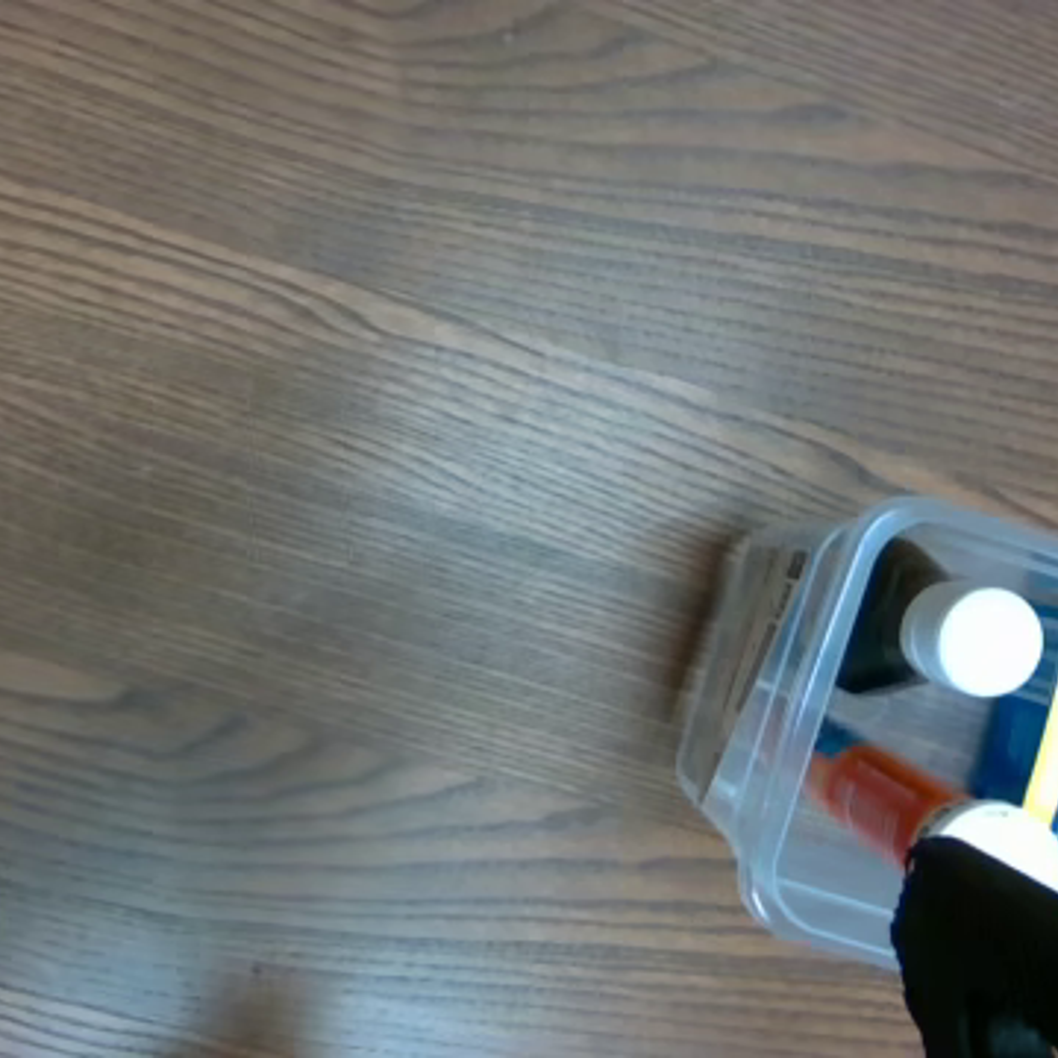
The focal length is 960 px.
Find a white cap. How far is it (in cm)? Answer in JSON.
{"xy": [974, 627], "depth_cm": 25.2}
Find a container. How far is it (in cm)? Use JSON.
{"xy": [765, 695], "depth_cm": 28.3}
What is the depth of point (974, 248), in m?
0.368
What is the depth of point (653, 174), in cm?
35.3
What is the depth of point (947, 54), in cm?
36.2
